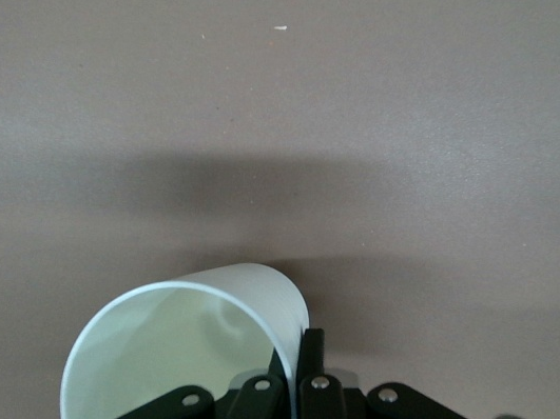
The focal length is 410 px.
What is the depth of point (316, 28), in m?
0.206
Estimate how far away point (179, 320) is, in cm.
18.9
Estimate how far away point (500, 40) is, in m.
0.204
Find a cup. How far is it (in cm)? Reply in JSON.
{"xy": [201, 328], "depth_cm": 20.3}
